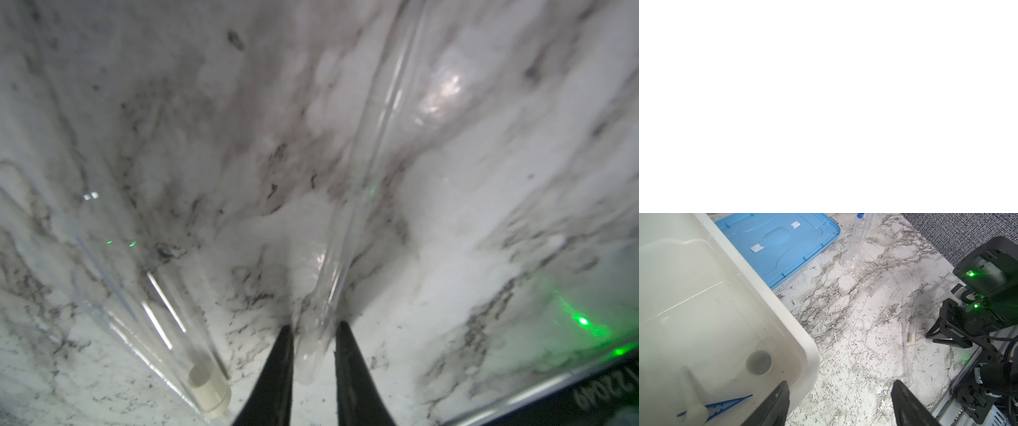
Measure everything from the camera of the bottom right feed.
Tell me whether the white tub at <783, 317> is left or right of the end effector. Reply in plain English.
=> For alignment with the white tub at <783, 317>, the direction of travel is left.
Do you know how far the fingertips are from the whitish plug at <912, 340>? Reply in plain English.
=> Measured at the fingertips, my distance to the whitish plug at <912, 340> is 31.9 centimetres.
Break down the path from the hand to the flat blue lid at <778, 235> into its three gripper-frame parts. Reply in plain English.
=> In the tool frame, the flat blue lid at <778, 235> is offset from the fingertips by 17.1 centimetres to the left, 7.0 centimetres up and 40.3 centimetres forward.
